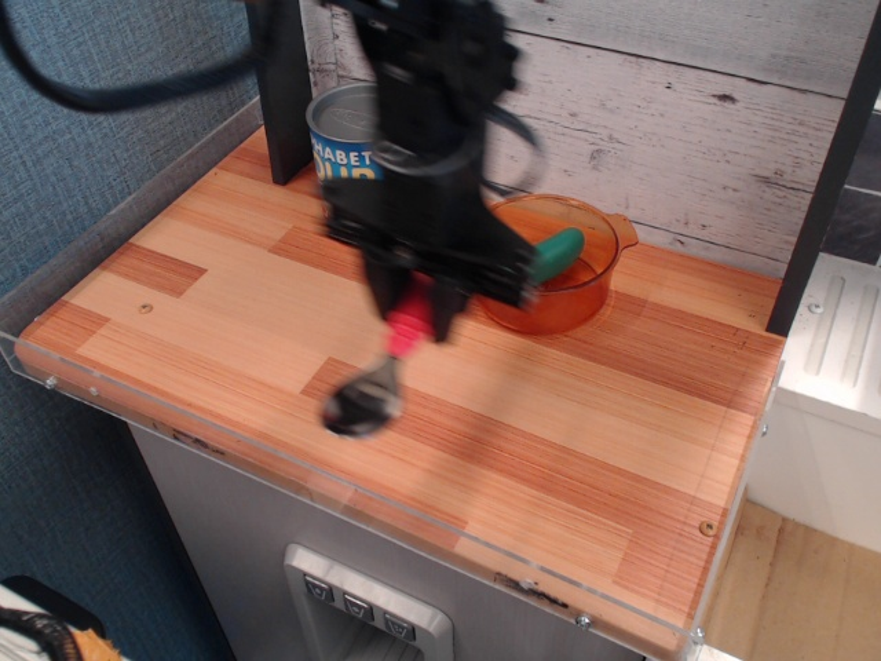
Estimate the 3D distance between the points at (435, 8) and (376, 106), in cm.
5.9
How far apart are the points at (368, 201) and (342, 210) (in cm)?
2.6
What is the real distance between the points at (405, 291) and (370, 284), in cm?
2.5
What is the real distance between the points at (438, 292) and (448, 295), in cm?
0.5
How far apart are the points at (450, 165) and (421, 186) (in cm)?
1.7
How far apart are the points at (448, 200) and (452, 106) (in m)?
0.043
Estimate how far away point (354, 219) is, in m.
0.373
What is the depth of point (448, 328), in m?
0.376
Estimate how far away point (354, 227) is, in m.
0.370
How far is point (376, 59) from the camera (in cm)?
28.5
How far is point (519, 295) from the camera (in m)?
0.349
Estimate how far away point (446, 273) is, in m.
0.349
